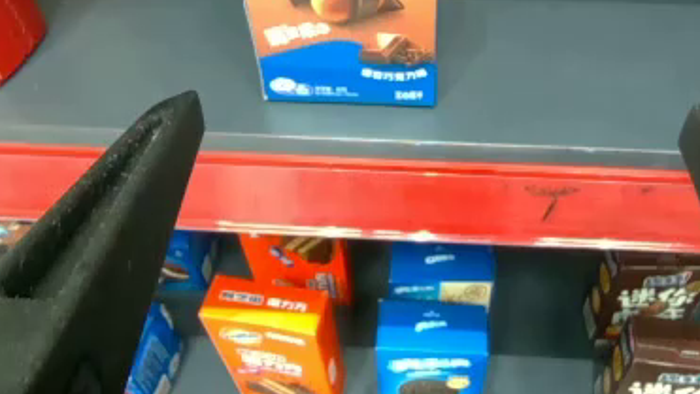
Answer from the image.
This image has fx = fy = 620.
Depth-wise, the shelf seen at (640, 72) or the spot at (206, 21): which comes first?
the shelf seen at (640, 72)
